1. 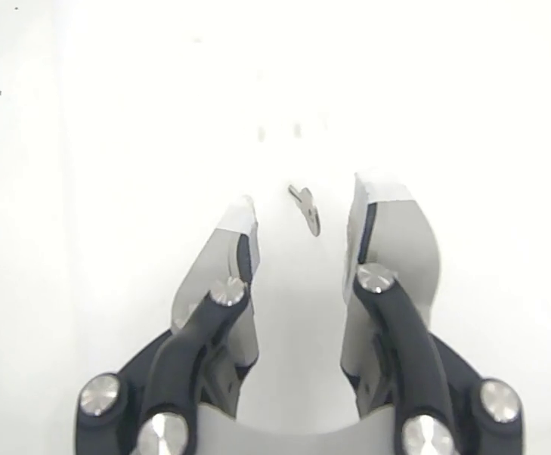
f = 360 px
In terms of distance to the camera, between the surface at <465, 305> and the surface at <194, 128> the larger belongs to the surface at <194, 128>.
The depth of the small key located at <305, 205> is 6.1 inches.
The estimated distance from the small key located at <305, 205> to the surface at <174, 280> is 2.6 inches.
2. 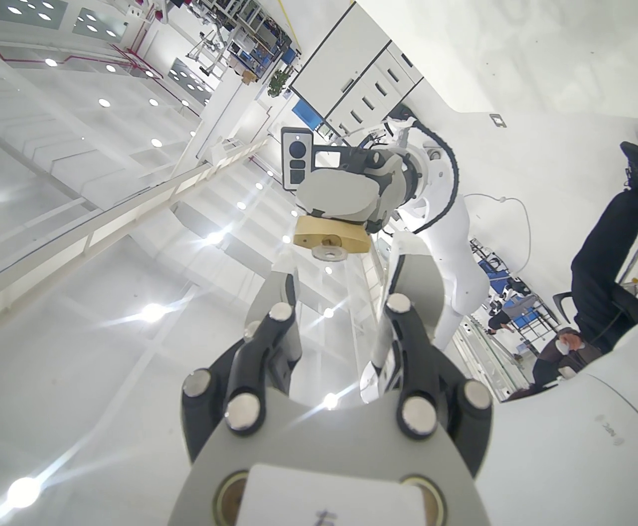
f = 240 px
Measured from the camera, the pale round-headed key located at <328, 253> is 6.3 inches away.
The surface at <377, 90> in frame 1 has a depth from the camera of 6.3 inches.
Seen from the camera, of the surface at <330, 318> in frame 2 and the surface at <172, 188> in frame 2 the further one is the surface at <330, 318> in frame 2.
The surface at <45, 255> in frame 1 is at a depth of 6.7 inches.
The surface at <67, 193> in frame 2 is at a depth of 108.2 inches.
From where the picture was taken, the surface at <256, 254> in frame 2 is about 184.3 inches away.
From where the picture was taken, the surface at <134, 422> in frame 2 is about 99.8 inches away.
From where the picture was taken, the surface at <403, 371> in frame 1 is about 2.8 inches away.
